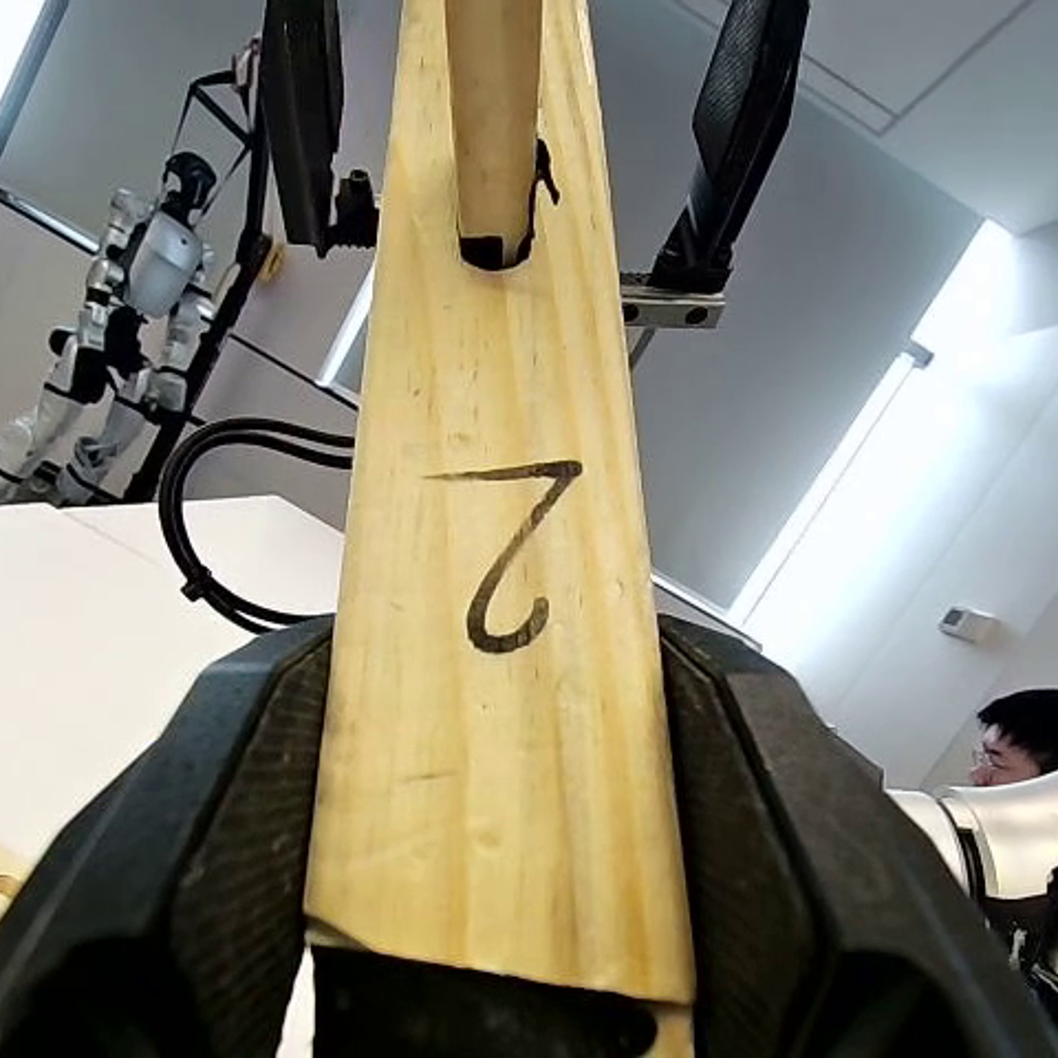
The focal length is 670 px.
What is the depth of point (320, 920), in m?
0.069
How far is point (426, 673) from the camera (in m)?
0.080
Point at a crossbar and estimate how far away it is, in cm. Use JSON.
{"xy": [492, 131], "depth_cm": 10.0}
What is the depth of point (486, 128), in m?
0.100
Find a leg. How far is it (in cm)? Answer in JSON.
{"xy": [497, 662], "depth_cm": 8.1}
